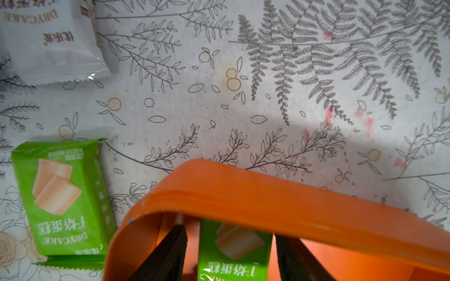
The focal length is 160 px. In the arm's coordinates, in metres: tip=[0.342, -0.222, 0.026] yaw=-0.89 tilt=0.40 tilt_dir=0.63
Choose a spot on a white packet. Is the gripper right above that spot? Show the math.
White packet: pixel (47, 29)
Spot straight below the gripper: (226, 215)
Error right in the image ≈ -0.098 m
Error up in the image ≈ 0.108 m
Image right, in the arm's axes = (cos(yaw), sin(yaw)) = (cos(-0.89), sin(-0.89)) = (0.629, -0.777)
Image up, in the arm's axes = (-sin(yaw), cos(yaw)) = (0.777, 0.629)
Move = error right × image right + error up × image up = -0.098 × (0.629, -0.777) + 0.108 × (0.777, 0.629) = (0.022, 0.144) m
New position = tip + move = (0.342, -0.222) + (0.022, 0.144) = (0.364, -0.078) m
Distance to move = √(0.022² + 0.144²) = 0.146 m
Lined up (within 0.02 m)? 0.146 ≥ 0.02, so no
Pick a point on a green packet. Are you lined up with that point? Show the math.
Green packet: pixel (57, 169)
Spot straight below the gripper: (226, 215)
Error right in the image ≈ -0.099 m
Error up in the image ≈ 0.035 m
Image right, in the arm's axes = (cos(yaw), sin(yaw)) = (cos(-0.89), sin(-0.89)) = (0.629, -0.777)
Image up, in the arm's axes = (-sin(yaw), cos(yaw)) = (0.777, 0.629)
Move = error right × image right + error up × image up = -0.099 × (0.629, -0.777) + 0.035 × (0.777, 0.629) = (-0.035, 0.099) m
New position = tip + move = (0.342, -0.222) + (-0.035, 0.099) = (0.307, -0.123) m
Distance to move = √((-0.035)² + 0.099²) = 0.105 m
Lined up (within 0.02 m)? 0.105 ≥ 0.02, so no
